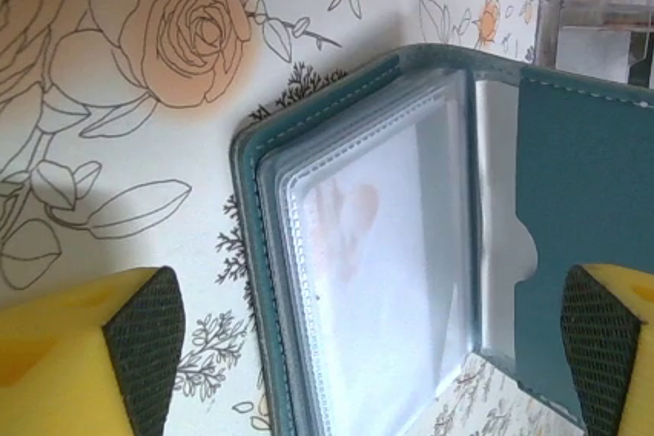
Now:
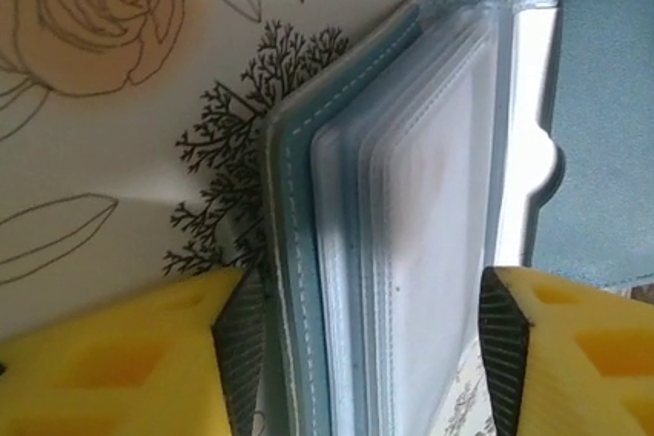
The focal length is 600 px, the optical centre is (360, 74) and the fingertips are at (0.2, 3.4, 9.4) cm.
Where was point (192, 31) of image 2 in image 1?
[246, 66]
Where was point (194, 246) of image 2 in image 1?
[237, 232]
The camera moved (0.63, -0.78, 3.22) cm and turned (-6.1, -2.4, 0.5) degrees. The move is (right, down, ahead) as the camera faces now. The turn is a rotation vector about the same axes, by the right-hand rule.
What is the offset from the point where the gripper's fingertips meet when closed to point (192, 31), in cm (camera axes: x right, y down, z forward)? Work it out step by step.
Same point in image 1: (246, 66)
Lens distortion: small
With the camera's turn undone = (246, 66) rotated by (6.1, 2.4, -0.5) degrees = (271, 3)
Disparity in x = 271 - 192 = 79 px
Pixels from centre = 271 - 360 = -89 px
Depth = (focal length * move right - pixels from centre * move ahead) / disparity = (600 * 0.63 - (-89) * 3.22) / 79 = (378 - (-286.58)) / 79 = 664.58 / 79 = 8.4 cm
Right of the camera = (x - centre x) * depth / focal length = (192 - 360) * 8.4 / 600 = -2.4 cm
Down from the camera = (y - centre y) * depth / focal length = (31 - 74) * 8.4 / 600 = -0.6 cm
From the fingertips = (right, down, depth) - fingertips = (-2.4, -0.6, 8.4) - (0.2, 3.4, 9.4) = (-2.6, -4.0, -1.0) cm
Between the fingers? no
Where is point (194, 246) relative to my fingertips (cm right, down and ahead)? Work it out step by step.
Same point in image 1: (237, 232)
Lens distortion: small
With the camera's turn undone = (237, 232) rotated by (6.1, 2.4, -0.5) degrees = (266, 165)
Disparity in y = 165 - 246 = -81 px
Pixels from centre = 165 - 74 = 91 px
Depth = (focal length * move down - pixels from centre * move ahead) / disparity = (600 * (-0.78) - 91 * 3.22) / (-81) = (-468 - 293.02) / (-81) = -761.02 / (-81) = 9.4 cm
Right of the camera = (x - centre x) * depth / focal length = (194 - 360) * 9.4 / 600 = -2.6 cm
Down from the camera = (y - centre y) * depth / focal length = (246 - 74) * 9.4 / 600 = 2.7 cm
From the fingertips = (right, down, depth) - fingertips = (-2.6, 2.7, 9.4) - (0.2, 3.4, 9.4) = (-2.8, -0.7, 0.0) cm
Between the fingers? maybe
